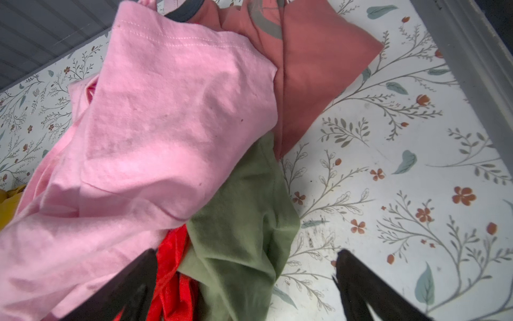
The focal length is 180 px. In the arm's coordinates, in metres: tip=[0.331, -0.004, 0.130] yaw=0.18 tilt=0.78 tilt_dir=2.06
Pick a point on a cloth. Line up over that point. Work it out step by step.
Cloth: pixel (243, 230)
Where the gripper would land: (264, 242)
Error right in the picture ≈ -0.016 m
Error up in the picture ≈ 0.008 m
Picture right, in the arm's axes = (cos(yaw), sin(yaw)) = (cos(0.18), sin(0.18)) = (0.984, 0.179)
Picture up, in the arm's axes = (-sin(yaw), cos(yaw)) = (-0.179, 0.984)
Move = error right × picture right + error up × picture up = -0.016 × (0.984, 0.179) + 0.008 × (-0.179, 0.984) = (-0.017, 0.005) m
New position = tip + move = (0.331, -0.004) + (-0.017, 0.005) = (0.314, 0.001) m
Distance to move = √((-0.017)² + 0.005²) = 0.018 m
Already lined up (within 0.02 m)? 0.018 < 0.02, so yes
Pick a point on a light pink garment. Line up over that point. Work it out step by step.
Light pink garment: pixel (150, 148)
Where the gripper would land: (264, 242)
Error right in the picture ≈ -0.067 m
Error up in the picture ≈ 0.061 m
Picture right, in the arm's axes = (cos(yaw), sin(yaw)) = (cos(0.18), sin(0.18)) = (0.984, 0.179)
Picture up, in the arm's axes = (-sin(yaw), cos(yaw)) = (-0.179, 0.984)
Move = error right × picture right + error up × picture up = -0.067 × (0.984, 0.179) + 0.061 × (-0.179, 0.984) = (-0.077, 0.048) m
New position = tip + move = (0.331, -0.004) + (-0.077, 0.048) = (0.254, 0.044) m
Distance to move = √((-0.077)² + 0.048²) = 0.091 m
Already lined up (within 0.02 m)? 0.091 ≥ 0.02, so no
